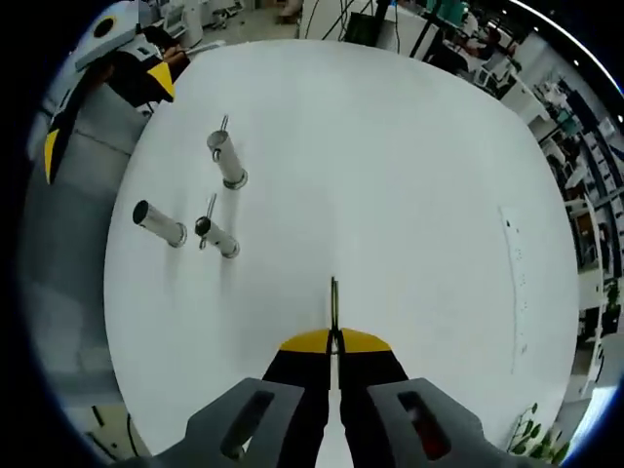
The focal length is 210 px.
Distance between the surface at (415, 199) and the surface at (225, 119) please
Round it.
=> 26 centimetres
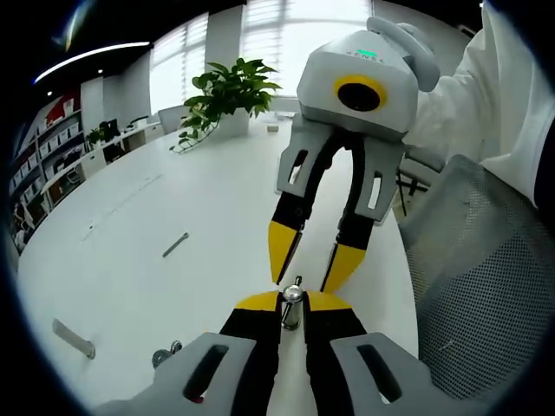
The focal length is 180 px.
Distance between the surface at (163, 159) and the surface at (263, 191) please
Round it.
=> 46 centimetres
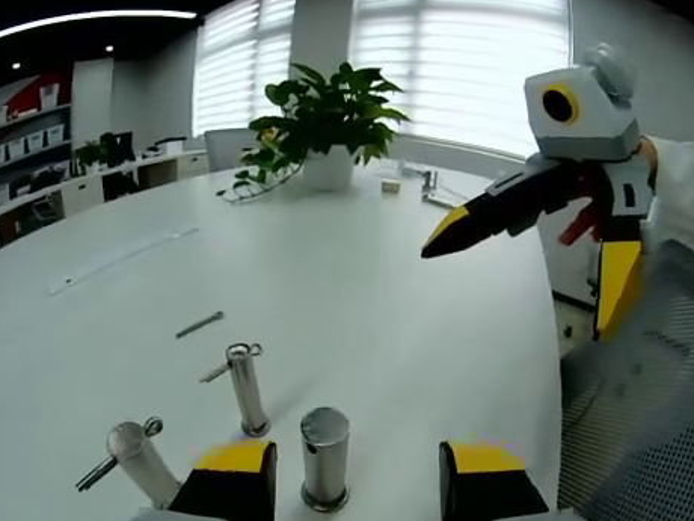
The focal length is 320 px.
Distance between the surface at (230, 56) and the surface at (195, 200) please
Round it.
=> 337 centimetres
